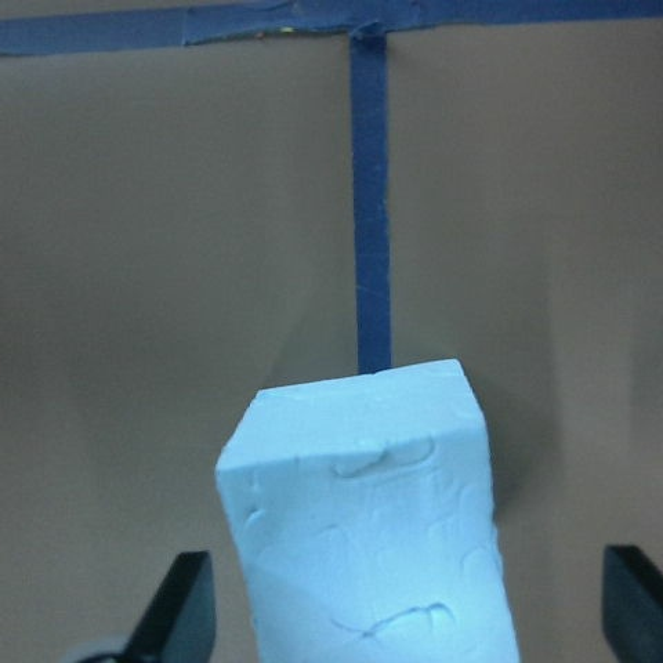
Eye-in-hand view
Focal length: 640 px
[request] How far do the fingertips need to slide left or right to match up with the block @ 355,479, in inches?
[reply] 0.5 in left.
